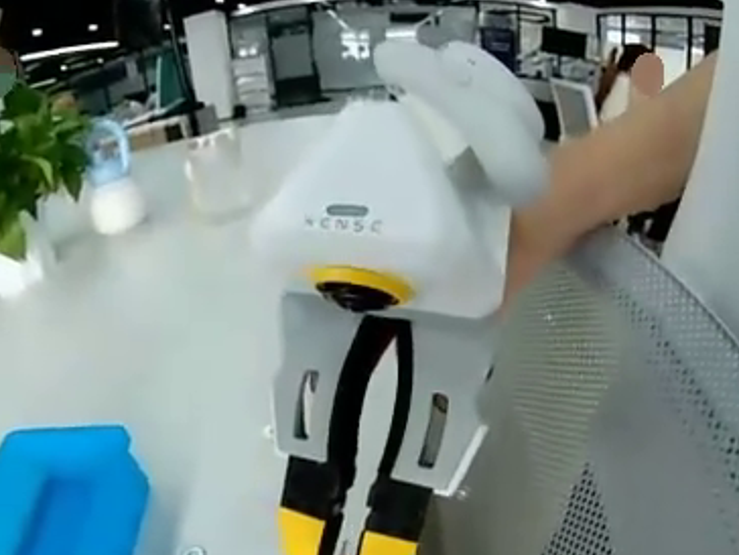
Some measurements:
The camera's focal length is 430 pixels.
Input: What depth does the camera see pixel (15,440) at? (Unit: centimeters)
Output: 21.8 cm from the camera.
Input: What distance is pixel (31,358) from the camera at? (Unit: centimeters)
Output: 38.6 cm.
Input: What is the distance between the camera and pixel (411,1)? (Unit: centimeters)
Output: It's about 479.8 cm away.
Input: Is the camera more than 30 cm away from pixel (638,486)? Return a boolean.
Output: False
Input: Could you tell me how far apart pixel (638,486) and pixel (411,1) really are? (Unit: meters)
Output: Somewhere around 6.017 m.
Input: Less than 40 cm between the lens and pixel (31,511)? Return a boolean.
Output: True
